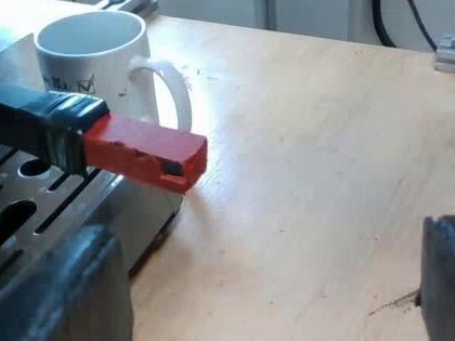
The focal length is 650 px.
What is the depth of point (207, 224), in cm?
44.0
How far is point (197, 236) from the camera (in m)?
0.431
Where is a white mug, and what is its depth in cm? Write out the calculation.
Position in the image: (98, 61)
Edges: (34, 41), (182, 78)
Span in the image = sqrt((182 - 34)**2 + (78 - 41)**2) = 153 px
True span ~ 11.3 cm
Distance = focal length * true span / span in the image = 650 * 11.3 / 153 = 48.0 cm
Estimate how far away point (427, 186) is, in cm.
46.3
